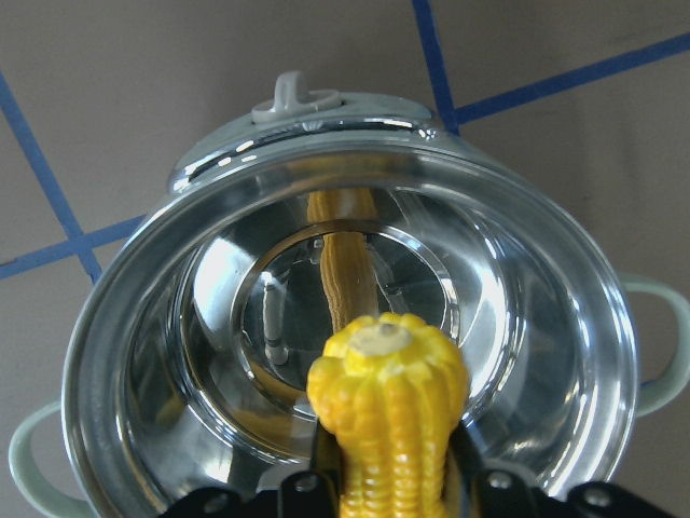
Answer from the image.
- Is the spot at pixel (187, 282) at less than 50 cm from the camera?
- Yes
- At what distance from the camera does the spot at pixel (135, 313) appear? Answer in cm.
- 20.0 cm
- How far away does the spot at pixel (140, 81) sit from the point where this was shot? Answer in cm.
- 29.3 cm
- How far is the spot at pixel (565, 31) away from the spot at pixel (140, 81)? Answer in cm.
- 25.6 cm
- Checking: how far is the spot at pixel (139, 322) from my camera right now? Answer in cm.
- 20.8 cm
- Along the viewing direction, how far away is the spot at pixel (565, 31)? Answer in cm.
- 30.0 cm
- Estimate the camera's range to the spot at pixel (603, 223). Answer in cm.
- 34.1 cm
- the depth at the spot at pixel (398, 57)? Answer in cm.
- 29.9 cm
